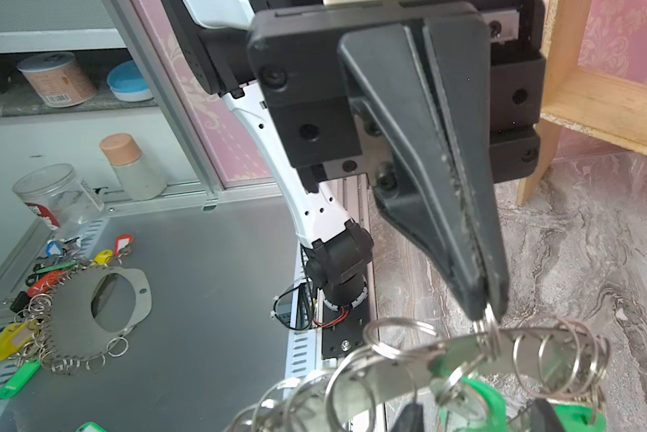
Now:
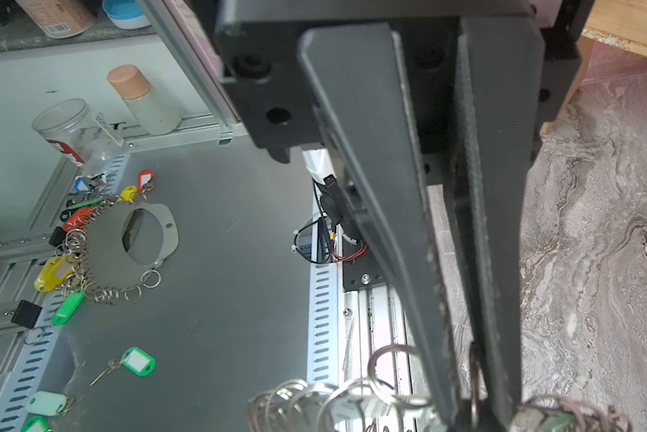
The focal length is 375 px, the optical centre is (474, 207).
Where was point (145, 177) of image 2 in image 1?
[123, 242]
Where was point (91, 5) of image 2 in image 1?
[95, 78]
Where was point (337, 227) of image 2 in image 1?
[318, 293]
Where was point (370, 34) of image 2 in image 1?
moved
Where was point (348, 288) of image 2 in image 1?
[327, 355]
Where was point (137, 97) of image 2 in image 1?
[126, 163]
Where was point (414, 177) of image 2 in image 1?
moved
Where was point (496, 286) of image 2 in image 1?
moved
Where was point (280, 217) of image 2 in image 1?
[261, 283]
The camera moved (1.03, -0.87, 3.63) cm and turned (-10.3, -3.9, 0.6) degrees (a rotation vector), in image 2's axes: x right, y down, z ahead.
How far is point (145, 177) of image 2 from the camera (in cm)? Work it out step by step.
Match in image 1: (123, 242)
Lens distortion: small
Without the rotation = (123, 242) rotated by (10.3, 3.9, -0.6) degrees = (168, 178)
Shift in x = 168 - 145 = 23 px
Pixels from centre = 168 - 474 = -306 px
Depth = (focal length × move right - pixels from centre × move ahead) / shift = (375 × 1.03 - (-306) × 3.63) / 23 = (386.25 - (-1110.78)) / 23 = 1497.03 / 23 = 65.1 cm
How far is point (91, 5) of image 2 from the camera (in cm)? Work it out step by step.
Match in image 1: (95, 78)
Lens distortion: small, but non-square pixels can throw off triangulation
Estimated depth ≈ 65.9 cm
